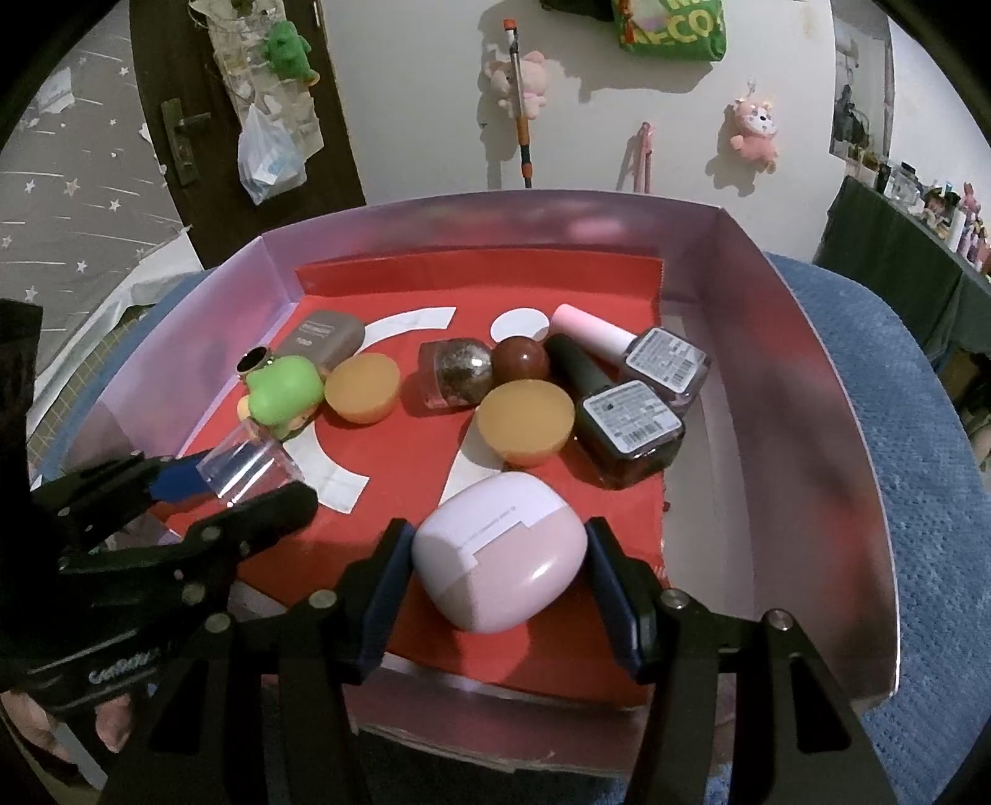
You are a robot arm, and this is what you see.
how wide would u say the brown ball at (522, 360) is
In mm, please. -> about 24 millimetres
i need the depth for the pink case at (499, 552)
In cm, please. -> about 10.1 centimetres
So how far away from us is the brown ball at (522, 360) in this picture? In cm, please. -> about 15.9 centimetres
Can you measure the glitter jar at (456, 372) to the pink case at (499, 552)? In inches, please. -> about 3.4 inches
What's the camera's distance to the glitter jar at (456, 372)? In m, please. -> about 0.160 metres
